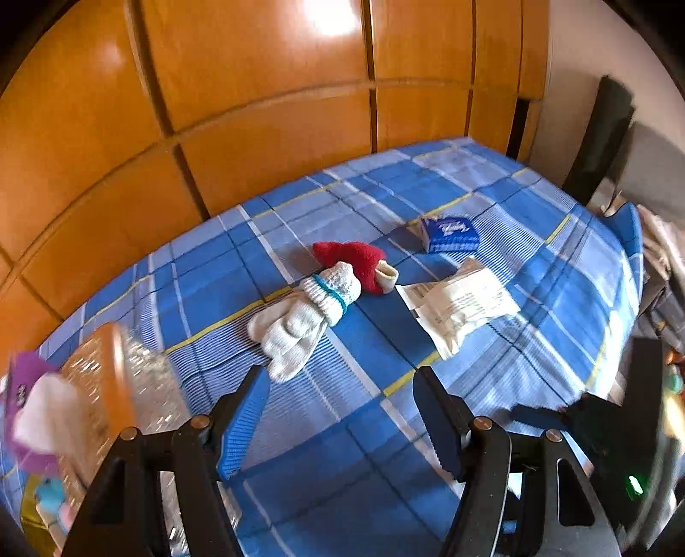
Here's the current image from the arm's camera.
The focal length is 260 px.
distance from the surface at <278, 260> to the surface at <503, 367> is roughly 28.0 centimetres
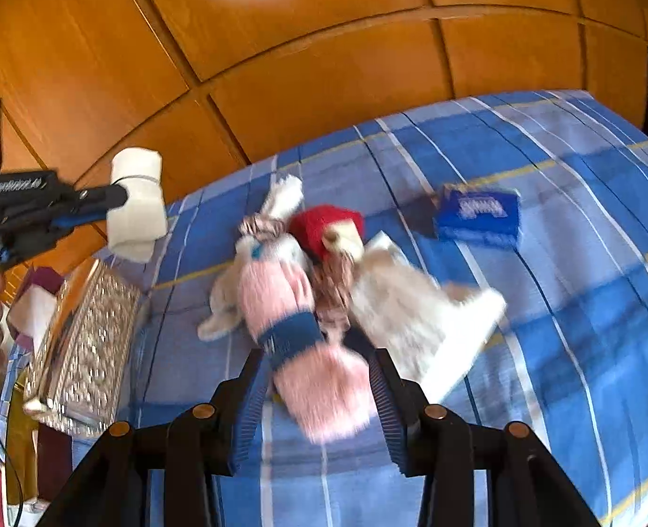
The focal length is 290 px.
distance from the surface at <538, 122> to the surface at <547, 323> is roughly 31.8 centimetres
